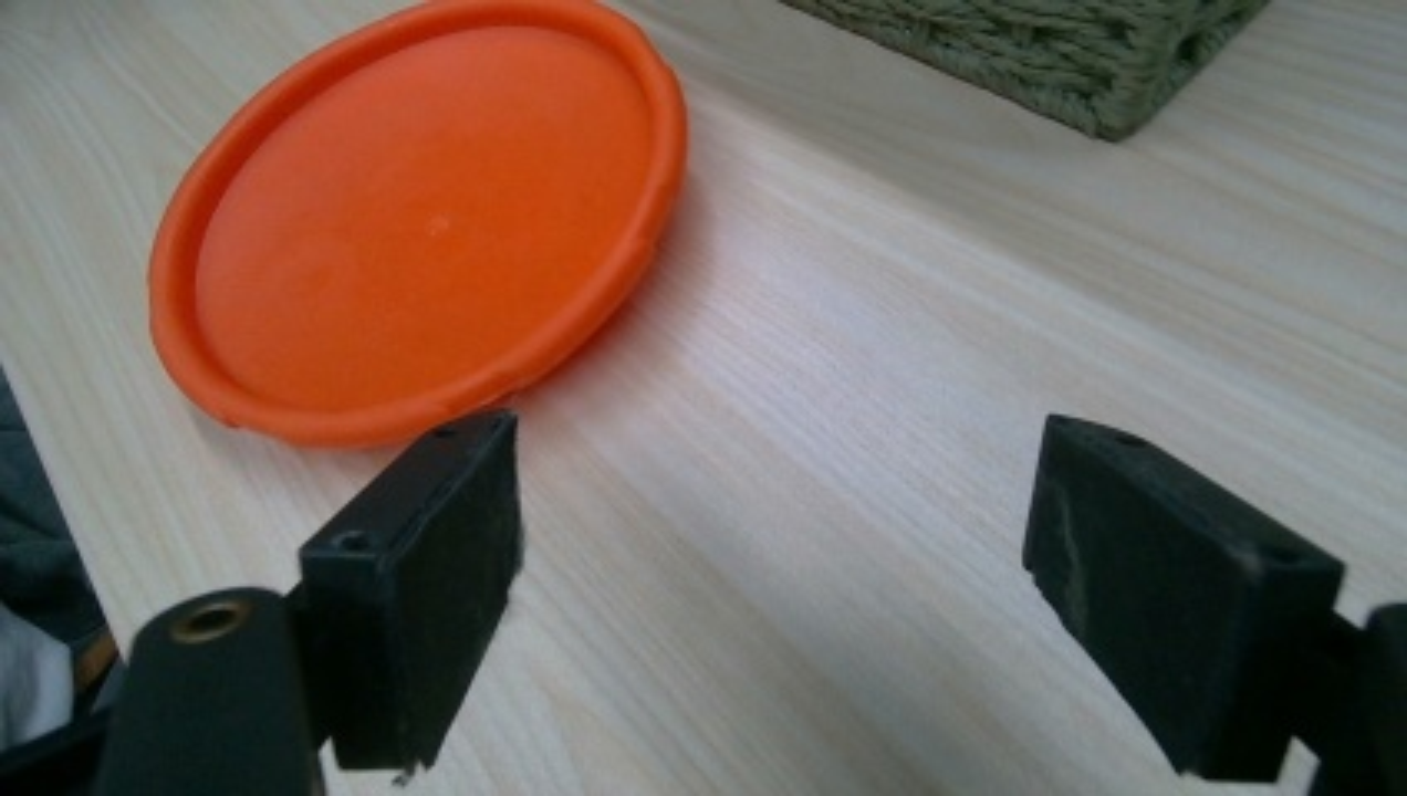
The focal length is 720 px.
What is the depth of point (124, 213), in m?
0.244
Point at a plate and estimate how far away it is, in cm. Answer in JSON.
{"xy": [413, 213], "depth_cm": 20.5}
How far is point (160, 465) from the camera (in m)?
0.188
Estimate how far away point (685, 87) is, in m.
0.219
